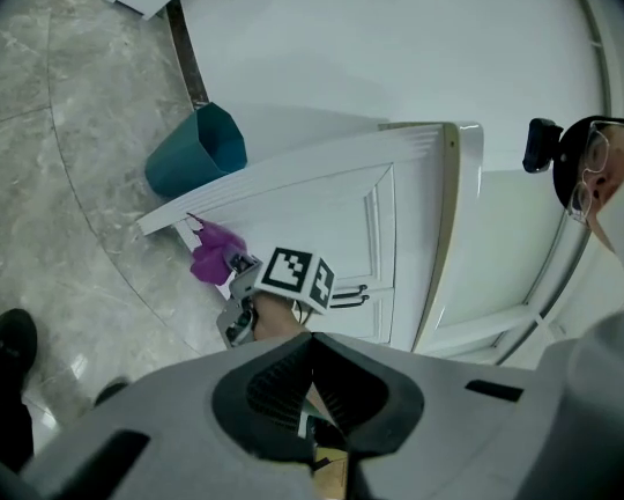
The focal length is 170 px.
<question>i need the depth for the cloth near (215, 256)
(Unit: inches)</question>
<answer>around 11.0 inches</answer>
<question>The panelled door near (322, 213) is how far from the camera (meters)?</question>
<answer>around 0.317 meters</answer>
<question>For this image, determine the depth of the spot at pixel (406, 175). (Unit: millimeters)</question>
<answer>around 255 millimeters</answer>
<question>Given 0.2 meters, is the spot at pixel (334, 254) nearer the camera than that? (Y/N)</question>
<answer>N</answer>
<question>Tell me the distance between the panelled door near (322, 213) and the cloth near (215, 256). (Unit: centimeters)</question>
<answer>around 20.7 centimeters</answer>
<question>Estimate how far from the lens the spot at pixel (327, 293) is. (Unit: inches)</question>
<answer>around 8.5 inches</answer>
